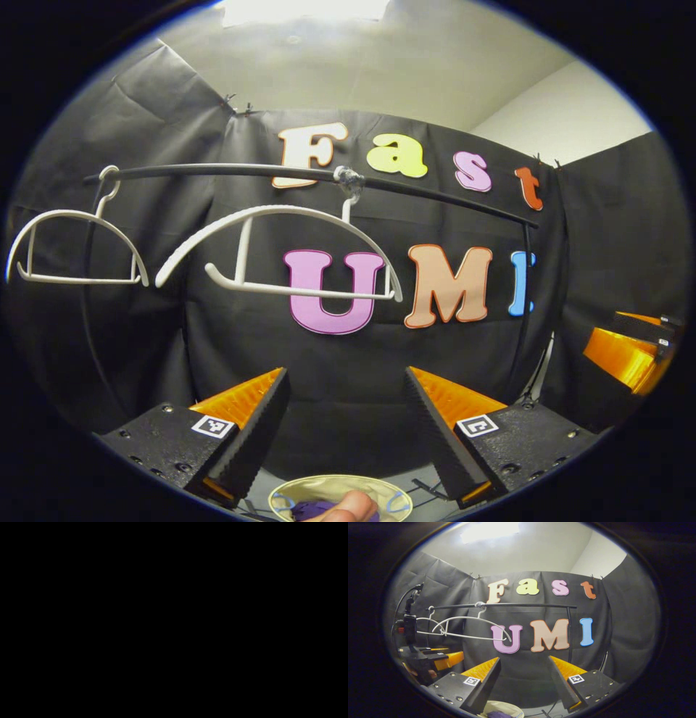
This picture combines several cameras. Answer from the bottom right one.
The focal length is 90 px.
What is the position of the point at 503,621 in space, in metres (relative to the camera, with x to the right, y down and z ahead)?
(-0.165, 0.011, 0.804)

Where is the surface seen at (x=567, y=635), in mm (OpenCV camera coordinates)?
(393, 148, 696)

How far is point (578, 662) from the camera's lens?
0.609m

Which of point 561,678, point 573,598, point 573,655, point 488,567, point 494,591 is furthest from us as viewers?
point 488,567

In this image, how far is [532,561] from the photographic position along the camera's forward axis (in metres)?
1.659

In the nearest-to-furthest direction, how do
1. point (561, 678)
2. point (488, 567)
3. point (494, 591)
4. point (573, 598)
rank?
point (561, 678) < point (573, 598) < point (494, 591) < point (488, 567)

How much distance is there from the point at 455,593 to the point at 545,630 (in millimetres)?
1001

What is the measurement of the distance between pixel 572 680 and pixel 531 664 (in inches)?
28.20

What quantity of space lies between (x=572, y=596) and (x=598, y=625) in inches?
17.32

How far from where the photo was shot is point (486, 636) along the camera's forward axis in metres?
0.771

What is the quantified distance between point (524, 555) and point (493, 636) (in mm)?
1957

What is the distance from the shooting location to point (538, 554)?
146.0 cm

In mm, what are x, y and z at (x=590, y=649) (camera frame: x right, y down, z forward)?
(651, 316, 617)

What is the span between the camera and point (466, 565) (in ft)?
4.900

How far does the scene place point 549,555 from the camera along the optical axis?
1.436 meters

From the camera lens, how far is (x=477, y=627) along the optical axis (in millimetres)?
792

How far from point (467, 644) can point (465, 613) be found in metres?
0.352

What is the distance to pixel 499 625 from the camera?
80.1cm

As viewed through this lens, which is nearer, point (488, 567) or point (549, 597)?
point (549, 597)

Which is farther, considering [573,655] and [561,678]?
[573,655]

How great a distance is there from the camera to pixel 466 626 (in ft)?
2.596

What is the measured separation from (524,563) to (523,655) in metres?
2.134

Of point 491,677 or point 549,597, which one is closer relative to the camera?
point 491,677
